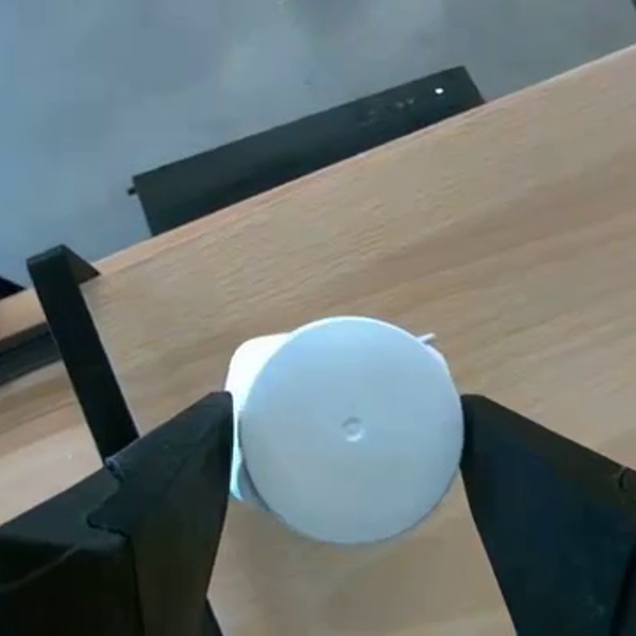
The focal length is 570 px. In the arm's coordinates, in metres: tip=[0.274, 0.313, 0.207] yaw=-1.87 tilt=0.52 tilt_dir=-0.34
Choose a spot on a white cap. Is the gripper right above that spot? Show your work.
White cap: pixel (348, 414)
Spot straight below the gripper: (357, 423)
Gap right in the picture: about -0.003 m
Gap up in the picture: about 0.001 m
Picture right, in the arm's axes = (cos(yaw), sin(yaw)) = (cos(-1.87), sin(-1.87)) = (-0.295, -0.956)
Picture up, in the arm's axes = (-sin(yaw), cos(yaw)) = (0.956, -0.295)
Move = gap right * picture right + gap up * picture up = -0.003 * (-0.295, -0.956) + 0.001 * (0.956, -0.295) = (0.002, 0.003) m
New position = tip + move = (0.274, 0.313) + (0.002, 0.003) = (0.276, 0.316) m
Distance to move = sqrt(0.002^2 + 0.003^2) = 0.004 m
Lined up (within 0.02 m)? 0.004 < 0.02, so yes
